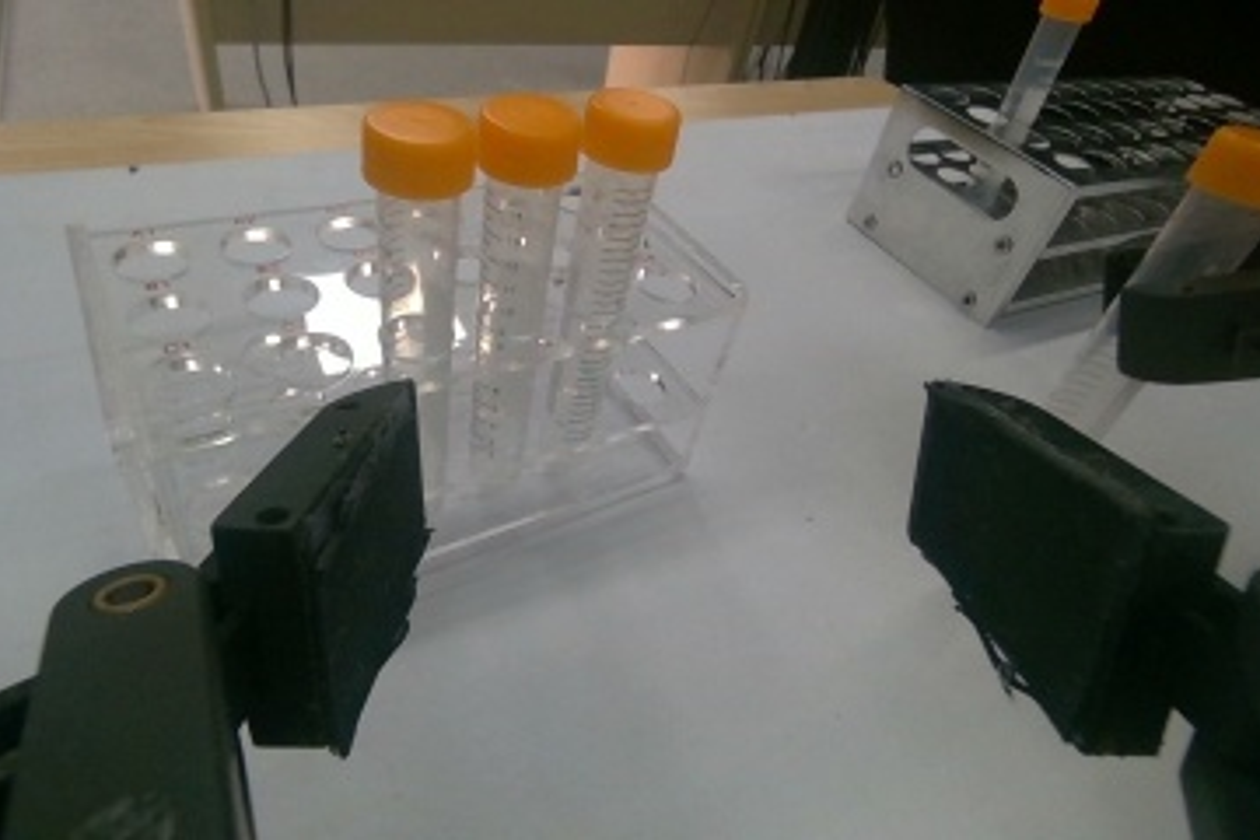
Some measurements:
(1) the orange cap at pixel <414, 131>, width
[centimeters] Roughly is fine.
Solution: 2 cm
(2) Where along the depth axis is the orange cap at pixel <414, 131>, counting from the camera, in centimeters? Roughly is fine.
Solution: 14 cm
